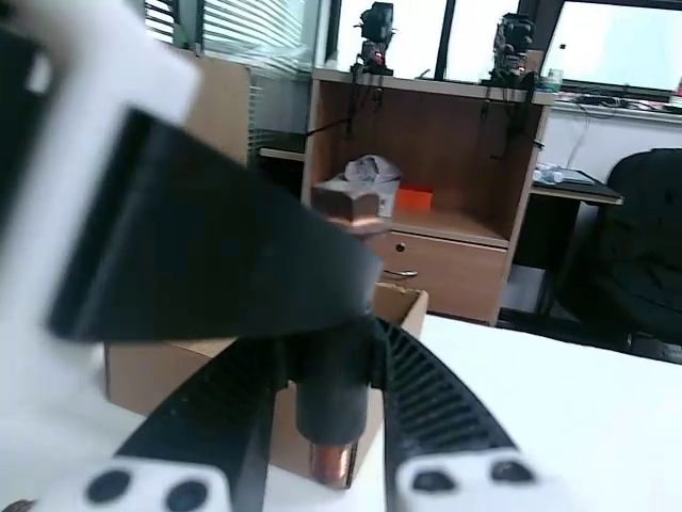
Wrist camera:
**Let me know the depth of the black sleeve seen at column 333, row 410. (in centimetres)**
12.5 centimetres.

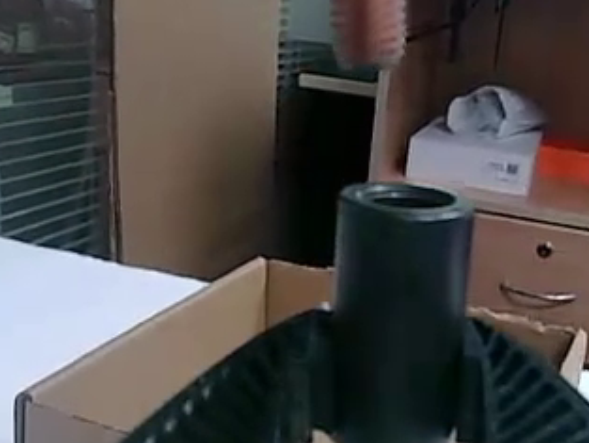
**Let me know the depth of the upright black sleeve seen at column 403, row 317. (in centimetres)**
11.8 centimetres.

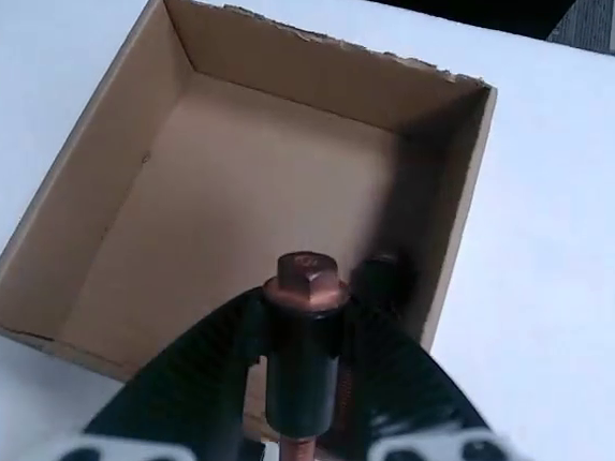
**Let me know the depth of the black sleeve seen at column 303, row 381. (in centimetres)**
12.5 centimetres.

